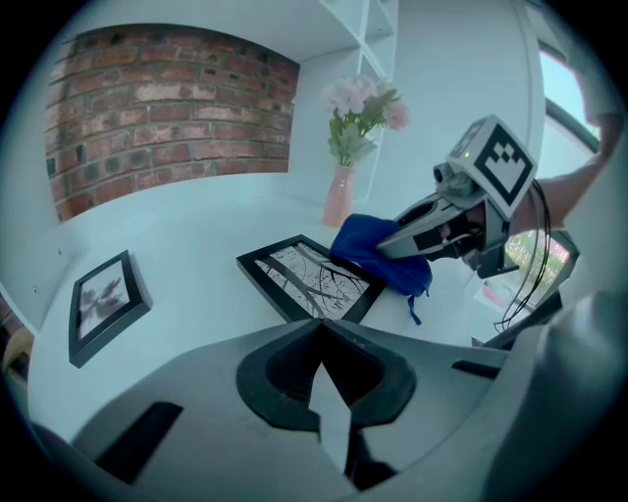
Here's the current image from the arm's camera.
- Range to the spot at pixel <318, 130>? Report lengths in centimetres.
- About 37.7 cm
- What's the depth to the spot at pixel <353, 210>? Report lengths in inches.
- About 19.2 in
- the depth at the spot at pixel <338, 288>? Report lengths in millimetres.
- About 158 mm
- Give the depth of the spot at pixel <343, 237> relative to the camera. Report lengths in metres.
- About 0.188 m
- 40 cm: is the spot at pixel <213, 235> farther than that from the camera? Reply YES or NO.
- NO
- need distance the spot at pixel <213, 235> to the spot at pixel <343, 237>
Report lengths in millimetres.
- About 221 mm
